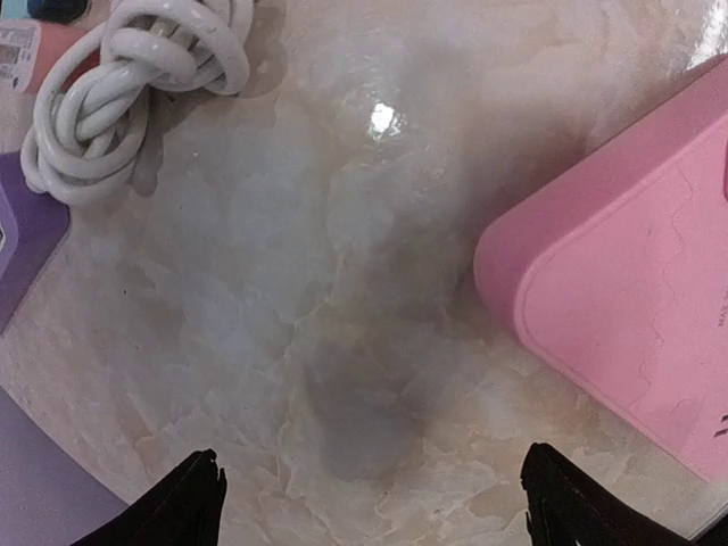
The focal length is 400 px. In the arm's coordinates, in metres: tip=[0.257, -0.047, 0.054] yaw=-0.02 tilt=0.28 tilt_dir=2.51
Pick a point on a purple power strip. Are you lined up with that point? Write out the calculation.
Purple power strip: at (34, 221)
Where the gripper would land: (400, 375)
Gap right in the image: about -0.154 m
Gap up in the image: about 0.062 m
Image right, in the arm's axes = (cos(yaw), sin(yaw)) = (cos(-0.02), sin(-0.02)) = (1.000, -0.020)
Image up, in the arm's axes = (-sin(yaw), cos(yaw)) = (0.020, 1.000)
Move = gap right * image right + gap up * image up = -0.154 * (1.000, -0.020) + 0.062 * (0.020, 1.000) = (-0.153, 0.065) m
Target = tip + move = (0.257, -0.047) + (-0.153, 0.065) = (0.104, 0.018) m
Length of the move = sqrt((-0.153)^2 + 0.065^2) = 0.166 m
Lined up (within 0.02 m)? 0.166 >= 0.02, so no
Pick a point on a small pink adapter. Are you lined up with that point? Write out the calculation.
Small pink adapter: at (603, 272)
Where the gripper would land: (400, 375)
Gap right in the image: about 0.047 m
Gap up in the image: about 0.055 m
Image right, in the arm's axes = (cos(yaw), sin(yaw)) = (cos(-0.02), sin(-0.02)) = (1.000, -0.020)
Image up, in the arm's axes = (-sin(yaw), cos(yaw)) = (0.020, 1.000)
Move = gap right * image right + gap up * image up = 0.047 * (1.000, -0.020) + 0.055 * (0.020, 1.000) = (0.048, 0.054) m
Target = tip + move = (0.257, -0.047) + (0.048, 0.054) = (0.305, 0.007) m
Length of the move = sqrt(0.048^2 + 0.054^2) = 0.072 m
Lined up (within 0.02 m)? 0.072 >= 0.02, so no
